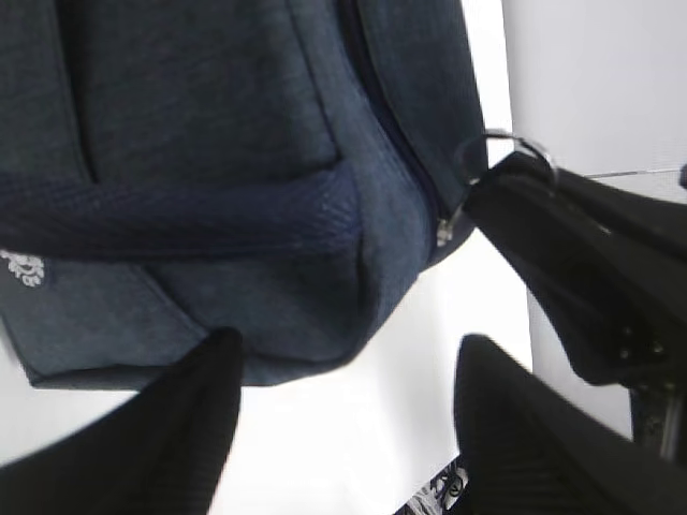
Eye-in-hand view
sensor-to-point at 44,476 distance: 6.1 centimetres.
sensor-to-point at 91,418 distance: 26.4 centimetres.
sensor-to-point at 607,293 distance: 14.0 centimetres.
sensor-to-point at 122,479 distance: 6.1 centimetres.
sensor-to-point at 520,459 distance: 8.4 centimetres.
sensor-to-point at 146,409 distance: 8.1 centimetres.
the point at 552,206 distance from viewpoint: 14.2 centimetres.
